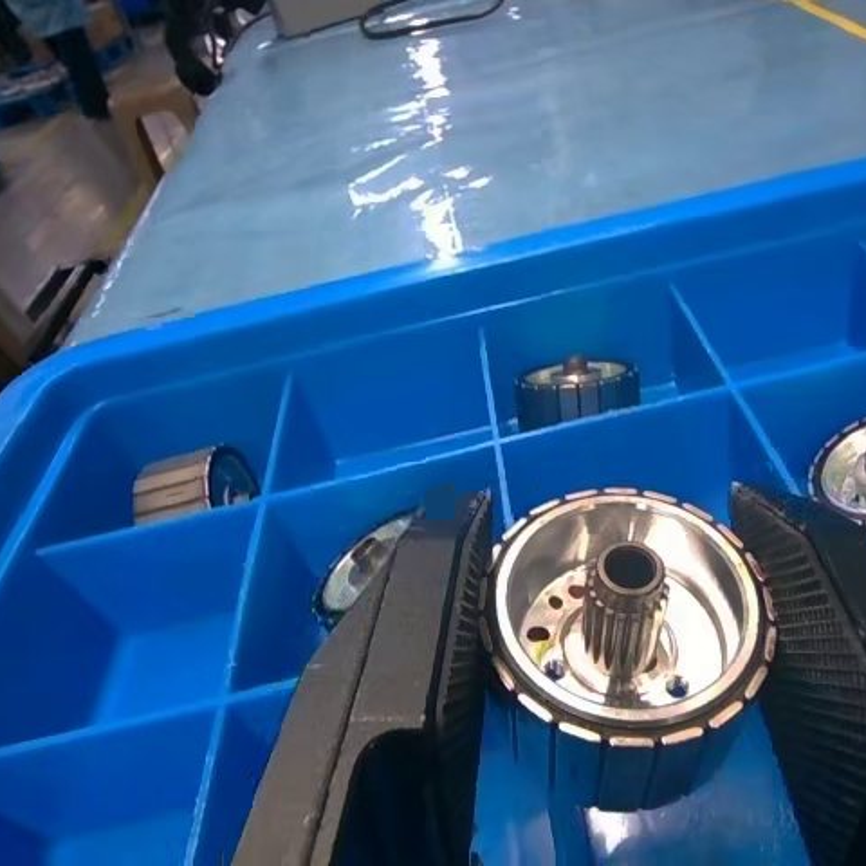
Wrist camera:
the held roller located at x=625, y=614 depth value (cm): 7.7
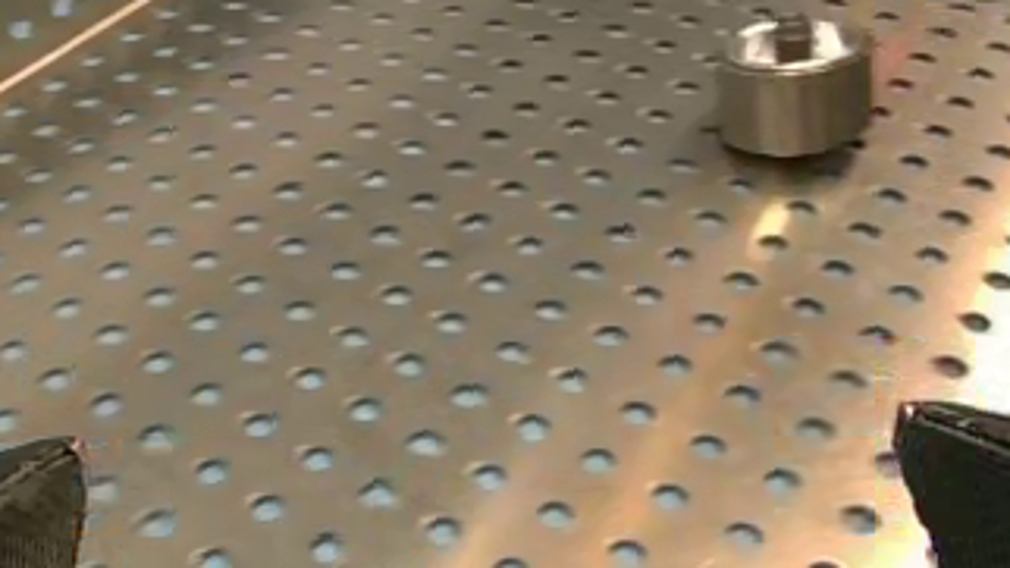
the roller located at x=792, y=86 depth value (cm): 27.6
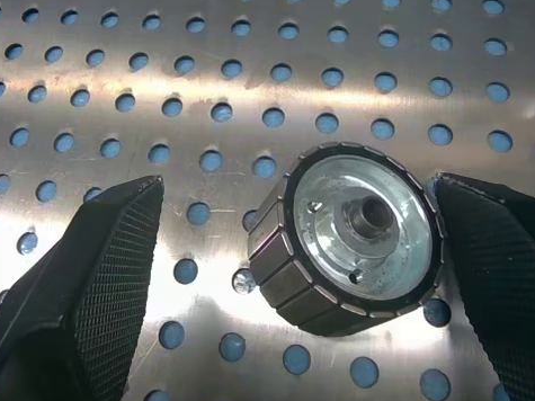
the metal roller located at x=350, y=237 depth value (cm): 9.2
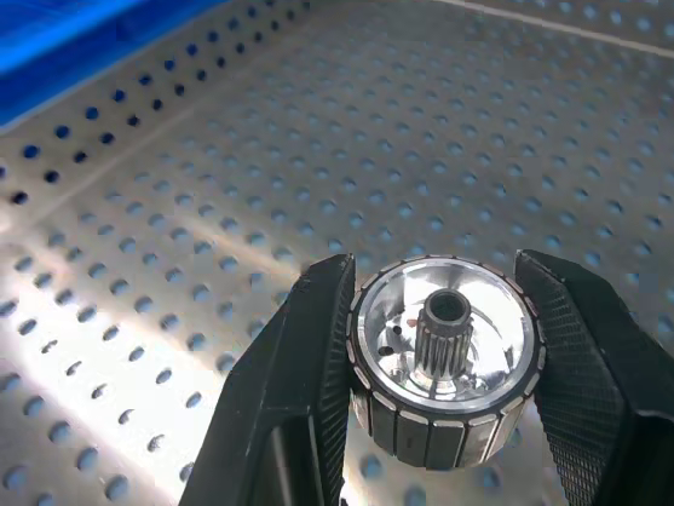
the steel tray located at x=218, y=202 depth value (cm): 23.0
